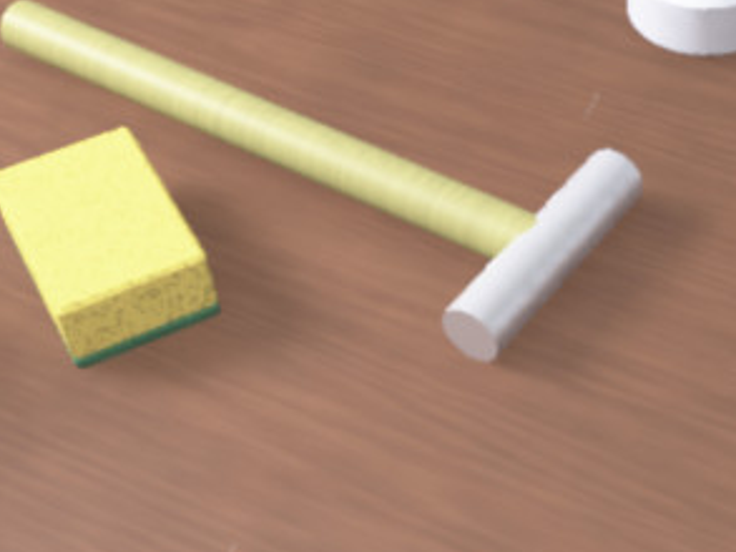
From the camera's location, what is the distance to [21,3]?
83.6 cm

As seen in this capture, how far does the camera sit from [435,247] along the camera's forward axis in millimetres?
721

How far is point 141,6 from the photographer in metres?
0.868

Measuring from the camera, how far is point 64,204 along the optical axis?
0.716 meters

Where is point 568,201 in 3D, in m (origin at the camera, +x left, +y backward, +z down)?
(-0.083, -0.692, -0.031)

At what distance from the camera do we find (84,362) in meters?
0.693

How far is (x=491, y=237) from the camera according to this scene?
693 mm

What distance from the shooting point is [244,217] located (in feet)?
2.458

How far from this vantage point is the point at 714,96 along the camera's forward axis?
2.523 ft
